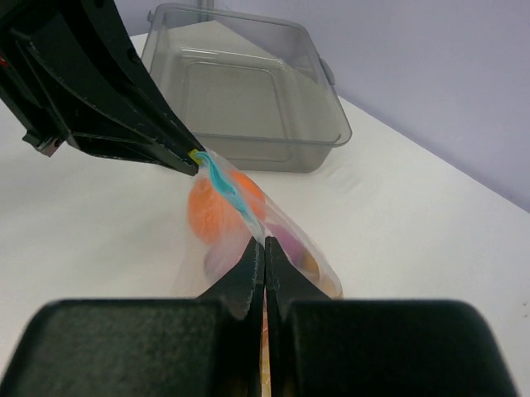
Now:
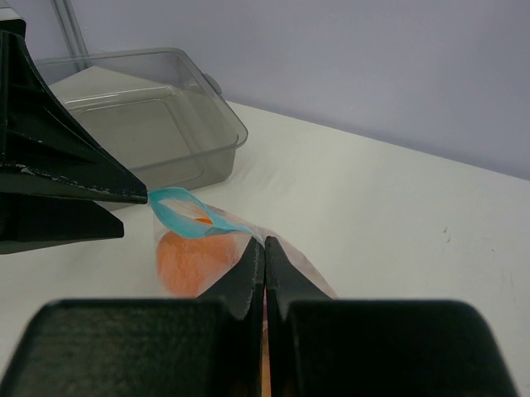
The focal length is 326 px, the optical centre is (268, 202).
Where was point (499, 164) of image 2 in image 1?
out of view
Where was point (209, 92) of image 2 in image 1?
[321, 80]
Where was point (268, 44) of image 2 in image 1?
[397, 47]
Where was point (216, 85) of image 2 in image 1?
[330, 75]
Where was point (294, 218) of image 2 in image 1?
[367, 235]
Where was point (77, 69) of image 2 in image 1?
[199, 19]
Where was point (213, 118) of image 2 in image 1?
[316, 107]
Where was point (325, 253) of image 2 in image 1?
[390, 282]
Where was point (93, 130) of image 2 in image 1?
[199, 84]
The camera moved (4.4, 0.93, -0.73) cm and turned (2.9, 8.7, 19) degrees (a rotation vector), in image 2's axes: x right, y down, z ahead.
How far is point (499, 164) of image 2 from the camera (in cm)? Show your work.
Same point in image 1: out of view, so can't triangulate
Depth: about 60.1 cm
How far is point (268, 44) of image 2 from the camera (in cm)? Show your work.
Same point in image 1: (397, 47)
Lens distortion: small
With the camera's turn undone = (397, 47) rotated by (-2.9, -8.7, -19) degrees = (291, 48)
Shift in x = 291 - 268 = 23 px
Pixels from centre = 291 - 268 = 23 px
Depth = (focal length * move right - pixels from centre * move ahead) / shift = (326 * 4.4 - 23 * (-0.73)) / 23 = (1434.4 - (-16.79)) / 23 = 1451.19 / 23 = 63.1 cm
